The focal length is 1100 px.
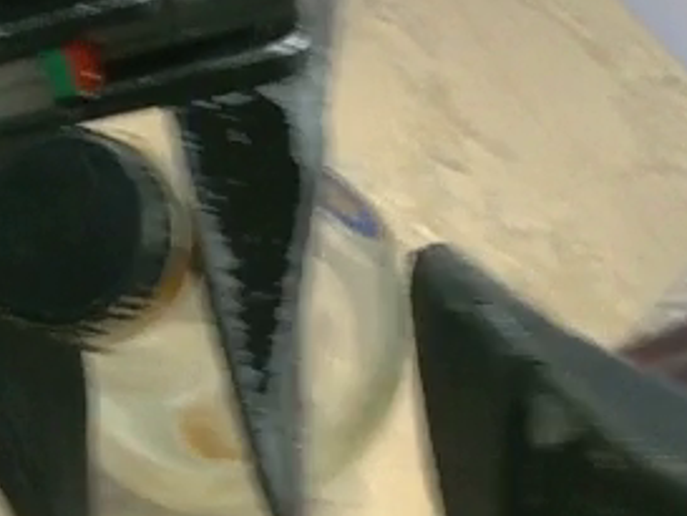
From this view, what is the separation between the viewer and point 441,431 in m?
0.136

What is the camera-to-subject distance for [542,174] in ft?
1.986

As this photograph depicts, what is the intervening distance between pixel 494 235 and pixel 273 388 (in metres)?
0.375

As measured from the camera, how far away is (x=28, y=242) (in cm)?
16.2

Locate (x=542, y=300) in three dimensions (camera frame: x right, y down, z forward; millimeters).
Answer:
(91, 19, 533)

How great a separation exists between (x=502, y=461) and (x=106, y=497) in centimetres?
27.5

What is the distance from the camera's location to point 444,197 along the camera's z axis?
0.553 m

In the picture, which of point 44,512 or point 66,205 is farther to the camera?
point 44,512

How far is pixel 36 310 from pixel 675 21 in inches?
27.61

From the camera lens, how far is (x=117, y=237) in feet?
0.529

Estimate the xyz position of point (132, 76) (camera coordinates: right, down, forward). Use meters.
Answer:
(-0.031, -0.026, 0.156)

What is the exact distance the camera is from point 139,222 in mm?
161

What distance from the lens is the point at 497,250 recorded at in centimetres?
54.4

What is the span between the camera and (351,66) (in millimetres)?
598

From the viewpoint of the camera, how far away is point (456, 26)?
67.8 centimetres

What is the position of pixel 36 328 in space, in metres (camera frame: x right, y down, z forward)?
(-0.048, 0.011, 0.168)

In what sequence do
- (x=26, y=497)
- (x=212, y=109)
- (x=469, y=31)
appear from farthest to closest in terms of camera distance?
1. (x=469, y=31)
2. (x=26, y=497)
3. (x=212, y=109)

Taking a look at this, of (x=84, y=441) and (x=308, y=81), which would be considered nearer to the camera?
(x=308, y=81)

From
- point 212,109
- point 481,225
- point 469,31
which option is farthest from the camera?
point 469,31

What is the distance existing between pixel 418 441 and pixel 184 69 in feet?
1.006

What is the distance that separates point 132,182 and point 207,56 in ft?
0.073

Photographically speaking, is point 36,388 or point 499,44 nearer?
point 36,388
